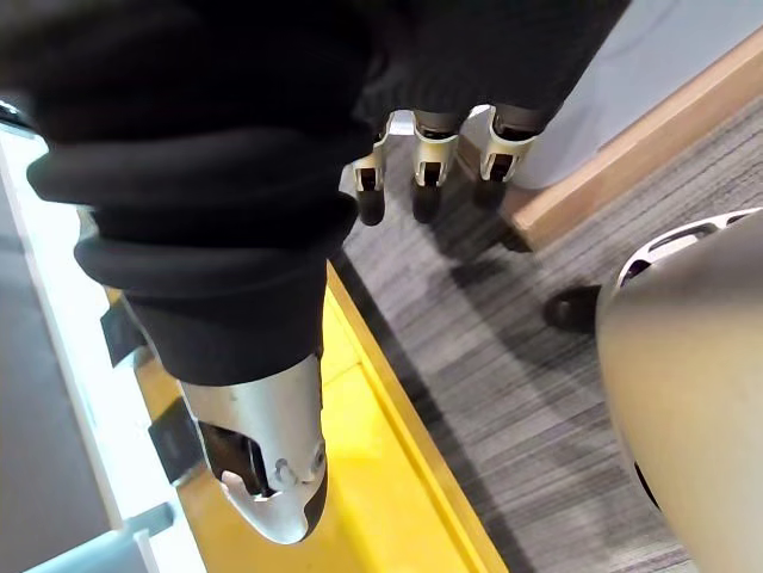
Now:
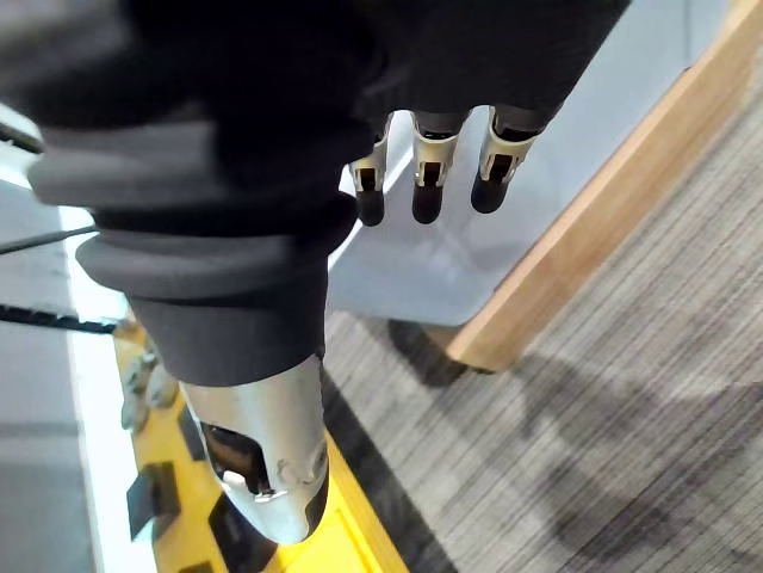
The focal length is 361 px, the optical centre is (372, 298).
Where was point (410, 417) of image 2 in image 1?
[421, 284]
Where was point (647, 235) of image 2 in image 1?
[745, 128]
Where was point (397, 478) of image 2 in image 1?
[397, 339]
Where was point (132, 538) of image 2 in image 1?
[114, 366]
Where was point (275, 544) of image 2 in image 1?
hidden
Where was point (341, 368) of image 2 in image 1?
hidden
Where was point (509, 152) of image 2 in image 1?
on the gripper
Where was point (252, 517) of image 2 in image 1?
on the gripper
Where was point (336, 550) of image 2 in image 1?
[359, 399]
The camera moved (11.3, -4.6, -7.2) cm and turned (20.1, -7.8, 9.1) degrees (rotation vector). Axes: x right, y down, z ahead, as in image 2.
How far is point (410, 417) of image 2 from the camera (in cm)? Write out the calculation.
Match in image 1: (421, 284)
Lens distortion: small
Without the rotation = (421, 284) rotated by (-20.1, 7.8, -9.1) degrees = (484, 403)
Disparity in x = 484 - 410 = 74 px
Pixels from centre = 484 - 372 = 112 px
Depth = (focal length * move right - pixels from centre * move ahead) / disparity = (361 * 11.3 - 112 * (-7.2)) / 74 = (4079.3 - (-806.4)) / 74 = 4885.7 / 74 = 66.0 cm
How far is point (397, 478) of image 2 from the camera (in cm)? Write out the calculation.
Match in image 1: (397, 339)
Lens distortion: small
Without the rotation = (397, 339) rotated by (-20.1, 7.8, -9.1) degrees = (471, 471)
Disparity in x = 471 - 397 = 74 px
Pixels from centre = 471 - 372 = 99 px
Depth = (focal length * move right - pixels from centre * move ahead) / disparity = (361 * 11.3 - 99 * (-7.2)) / 74 = (4079.3 - (-712.8)) / 74 = 4792.1 / 74 = 64.8 cm
